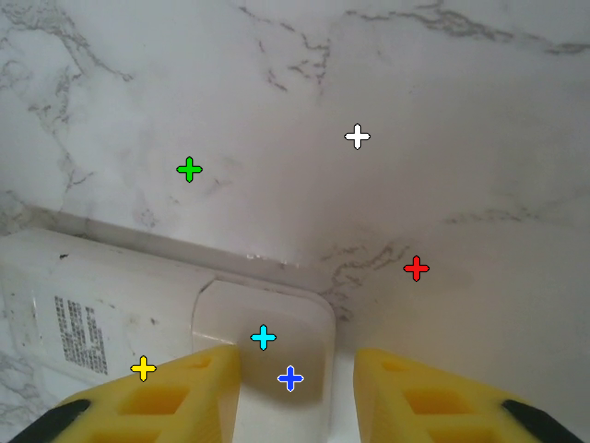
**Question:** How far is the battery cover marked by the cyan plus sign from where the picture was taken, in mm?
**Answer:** 93 mm

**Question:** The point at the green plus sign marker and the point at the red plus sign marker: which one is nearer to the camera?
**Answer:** the point at the red plus sign marker

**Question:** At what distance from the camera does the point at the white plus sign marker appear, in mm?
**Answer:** 86 mm

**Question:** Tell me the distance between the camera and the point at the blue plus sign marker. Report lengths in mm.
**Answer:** 93 mm

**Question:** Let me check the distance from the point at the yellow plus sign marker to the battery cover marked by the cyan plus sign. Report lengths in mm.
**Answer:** 46 mm

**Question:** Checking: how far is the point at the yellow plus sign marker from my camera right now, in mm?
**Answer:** 112 mm

